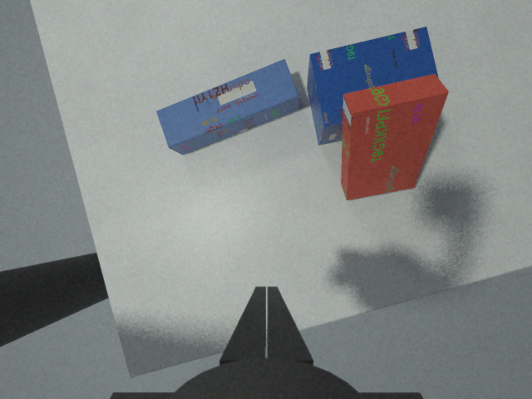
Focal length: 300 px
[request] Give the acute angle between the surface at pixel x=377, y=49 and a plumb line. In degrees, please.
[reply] 90
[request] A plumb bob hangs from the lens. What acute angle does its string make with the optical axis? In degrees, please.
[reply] 6
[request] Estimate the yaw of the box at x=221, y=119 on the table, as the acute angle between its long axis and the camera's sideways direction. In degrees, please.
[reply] 20
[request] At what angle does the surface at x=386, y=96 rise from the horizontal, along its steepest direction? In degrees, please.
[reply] 33
